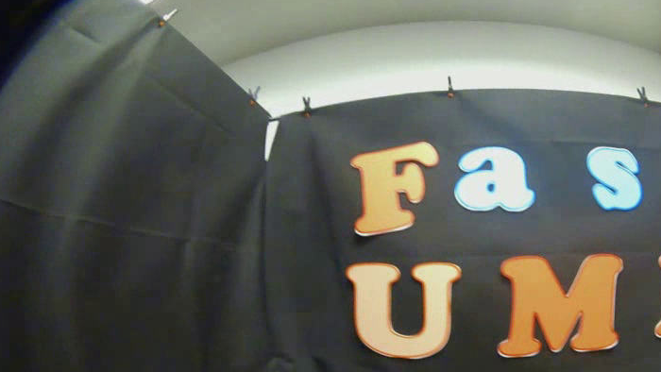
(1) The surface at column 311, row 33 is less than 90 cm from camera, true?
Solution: nope
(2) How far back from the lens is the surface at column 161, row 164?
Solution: about 59.8 cm
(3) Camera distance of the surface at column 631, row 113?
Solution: about 62.2 cm
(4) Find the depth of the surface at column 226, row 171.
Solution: about 81.9 cm
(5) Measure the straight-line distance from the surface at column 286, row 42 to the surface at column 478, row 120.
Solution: about 219.7 cm
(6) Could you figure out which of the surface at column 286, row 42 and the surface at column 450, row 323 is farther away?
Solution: the surface at column 286, row 42
